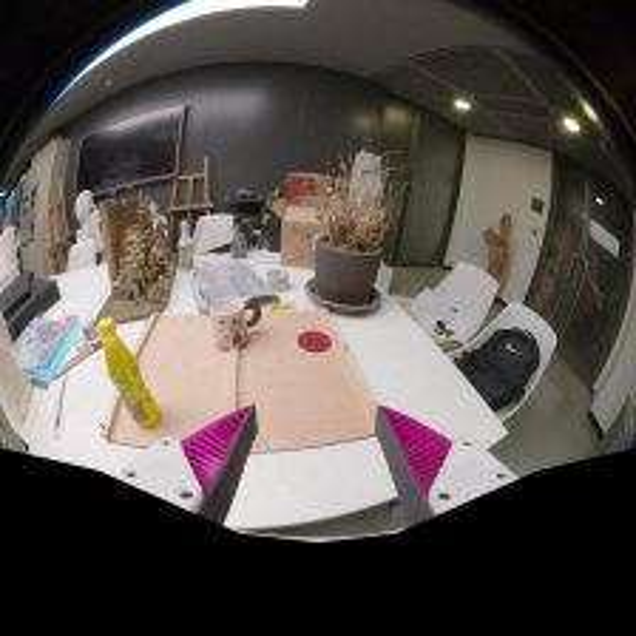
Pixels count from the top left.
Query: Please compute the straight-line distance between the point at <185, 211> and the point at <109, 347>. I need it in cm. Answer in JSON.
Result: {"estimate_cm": 256.6}
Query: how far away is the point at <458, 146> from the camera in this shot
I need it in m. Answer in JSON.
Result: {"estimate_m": 2.833}
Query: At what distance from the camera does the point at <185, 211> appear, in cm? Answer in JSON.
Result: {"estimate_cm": 224.2}
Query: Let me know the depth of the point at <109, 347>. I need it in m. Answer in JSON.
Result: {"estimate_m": 0.269}
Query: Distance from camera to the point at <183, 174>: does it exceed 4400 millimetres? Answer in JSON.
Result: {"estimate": false}
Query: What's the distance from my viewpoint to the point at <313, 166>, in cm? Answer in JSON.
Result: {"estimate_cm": 242.3}
